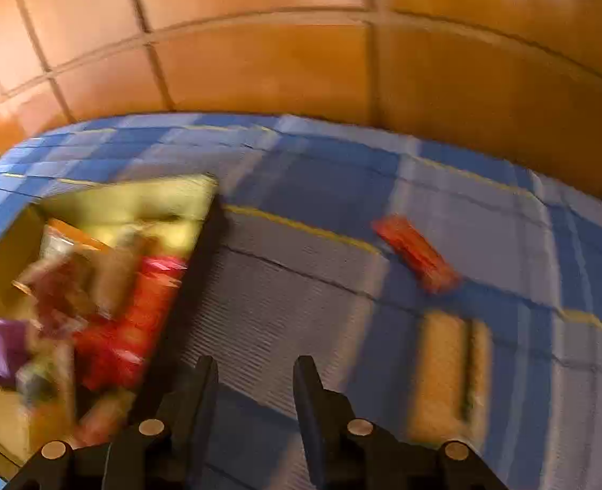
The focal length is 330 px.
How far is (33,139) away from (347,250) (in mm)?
932

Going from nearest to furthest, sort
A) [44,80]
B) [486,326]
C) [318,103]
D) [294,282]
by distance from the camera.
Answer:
1. [486,326]
2. [294,282]
3. [318,103]
4. [44,80]

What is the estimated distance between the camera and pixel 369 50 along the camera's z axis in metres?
0.38

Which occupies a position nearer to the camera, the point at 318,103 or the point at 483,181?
the point at 483,181

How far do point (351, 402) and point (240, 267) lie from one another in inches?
5.46

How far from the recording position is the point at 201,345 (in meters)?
0.21

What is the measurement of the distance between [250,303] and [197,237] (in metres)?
0.06

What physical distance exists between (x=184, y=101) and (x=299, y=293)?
46.7 cm

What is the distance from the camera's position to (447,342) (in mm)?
194

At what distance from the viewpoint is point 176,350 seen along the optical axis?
19.2cm

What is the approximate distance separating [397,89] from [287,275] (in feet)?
1.03

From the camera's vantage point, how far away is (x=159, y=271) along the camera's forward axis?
0.25 m

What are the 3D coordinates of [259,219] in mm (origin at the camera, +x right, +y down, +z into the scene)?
(-38, -24, 302)

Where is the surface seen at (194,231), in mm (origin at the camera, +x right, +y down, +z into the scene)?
(-73, -10, 219)

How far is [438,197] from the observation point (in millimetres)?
318

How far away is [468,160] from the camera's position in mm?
365

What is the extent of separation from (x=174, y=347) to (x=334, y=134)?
0.33 meters

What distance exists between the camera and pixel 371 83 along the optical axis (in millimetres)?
407

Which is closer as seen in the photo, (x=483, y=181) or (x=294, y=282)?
(x=294, y=282)

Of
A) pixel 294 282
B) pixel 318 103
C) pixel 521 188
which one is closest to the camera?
pixel 294 282

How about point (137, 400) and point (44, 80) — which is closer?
point (137, 400)

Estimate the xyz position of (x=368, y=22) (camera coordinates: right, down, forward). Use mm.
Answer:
(96, -286, 346)

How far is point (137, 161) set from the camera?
16.40 inches
